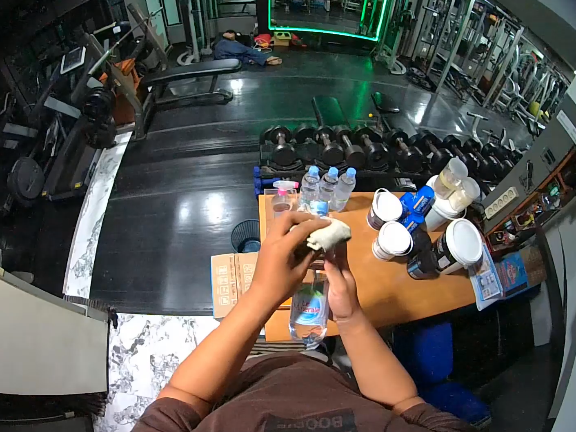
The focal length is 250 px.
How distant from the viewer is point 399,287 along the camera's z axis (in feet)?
2.951

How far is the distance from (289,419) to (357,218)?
2.936 ft

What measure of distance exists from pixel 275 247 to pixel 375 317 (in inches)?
27.81

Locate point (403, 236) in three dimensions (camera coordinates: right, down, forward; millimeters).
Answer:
(444, 75, 884)

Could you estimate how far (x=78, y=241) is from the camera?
1.681 metres

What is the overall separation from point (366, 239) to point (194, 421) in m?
0.924

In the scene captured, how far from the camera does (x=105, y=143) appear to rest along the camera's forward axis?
226.7cm

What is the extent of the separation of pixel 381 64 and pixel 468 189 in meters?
3.432

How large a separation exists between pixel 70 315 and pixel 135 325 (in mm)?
490

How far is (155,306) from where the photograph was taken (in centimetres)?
147.6

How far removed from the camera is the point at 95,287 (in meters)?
1.474

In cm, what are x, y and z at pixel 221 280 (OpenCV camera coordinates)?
(-34.9, 34.2, 126.6)

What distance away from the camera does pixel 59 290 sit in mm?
1570

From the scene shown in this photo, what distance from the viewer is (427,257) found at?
0.950 m

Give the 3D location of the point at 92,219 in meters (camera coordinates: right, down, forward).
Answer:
(-1.791, 0.011, 1.790)

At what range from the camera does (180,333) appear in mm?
1407

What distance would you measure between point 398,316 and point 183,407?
0.847m

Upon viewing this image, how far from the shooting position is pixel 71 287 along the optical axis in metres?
1.413
